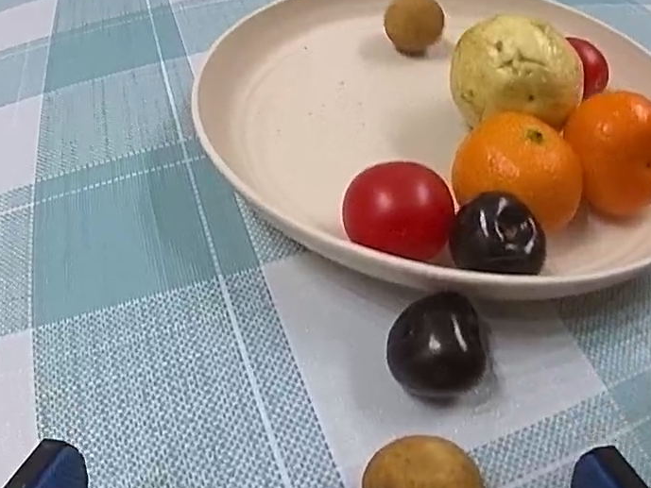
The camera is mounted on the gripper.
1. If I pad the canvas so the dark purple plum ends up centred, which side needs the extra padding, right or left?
right
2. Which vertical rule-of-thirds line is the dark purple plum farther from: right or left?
left
